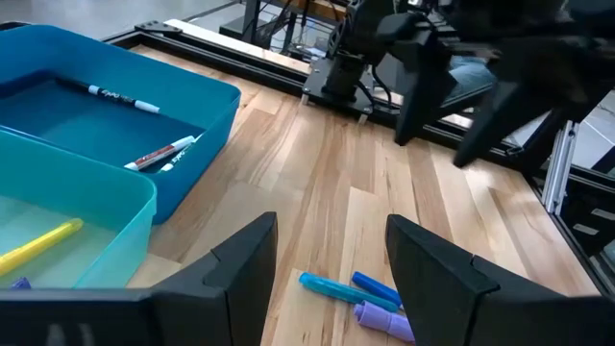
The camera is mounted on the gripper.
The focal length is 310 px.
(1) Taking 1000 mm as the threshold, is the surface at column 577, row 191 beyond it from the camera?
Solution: no
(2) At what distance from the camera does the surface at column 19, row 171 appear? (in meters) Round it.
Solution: 0.24 m
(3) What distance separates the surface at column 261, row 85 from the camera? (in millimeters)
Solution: 551 mm
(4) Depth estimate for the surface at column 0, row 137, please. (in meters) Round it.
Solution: 0.22 m
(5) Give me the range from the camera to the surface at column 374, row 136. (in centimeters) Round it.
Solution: 52 cm
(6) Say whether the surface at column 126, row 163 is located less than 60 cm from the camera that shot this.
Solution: yes
